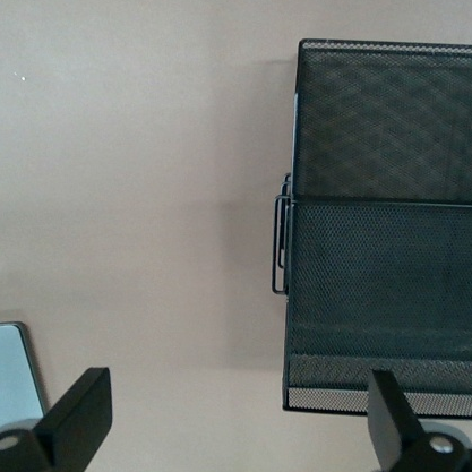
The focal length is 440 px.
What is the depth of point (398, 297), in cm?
52.7
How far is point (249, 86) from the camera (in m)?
0.479
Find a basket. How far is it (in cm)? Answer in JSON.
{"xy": [432, 237], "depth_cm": 50.7}
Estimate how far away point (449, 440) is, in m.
0.104
